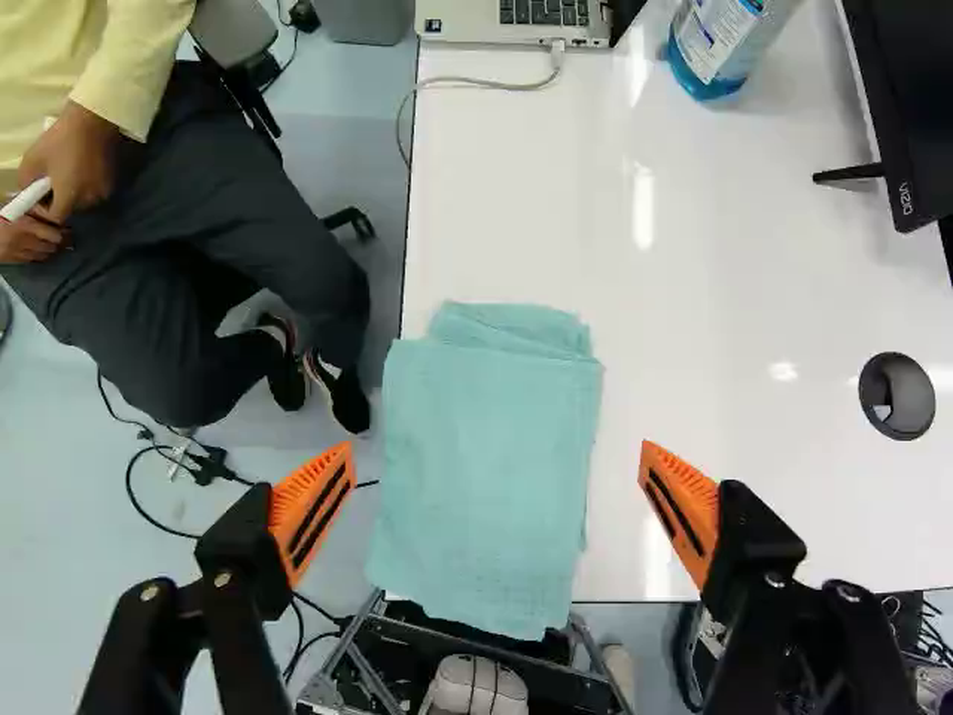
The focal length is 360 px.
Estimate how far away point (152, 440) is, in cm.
106.2
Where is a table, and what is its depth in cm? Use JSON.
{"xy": [715, 313], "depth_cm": 35.9}
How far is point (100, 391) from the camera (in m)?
1.086
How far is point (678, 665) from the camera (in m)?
0.985
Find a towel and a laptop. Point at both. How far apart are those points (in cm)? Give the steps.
Towel: pixel (484, 462), depth ≈ 31.3 cm
Laptop: pixel (505, 20), depth ≈ 39.5 cm
Difference across the image ≈ 48.0 cm
Depth difference = 39.5 − 31.3 = 8.2 cm
Distance = √(difference across the image² + depth difference²) = √(48.0² + 8.2²) = 48.7 cm
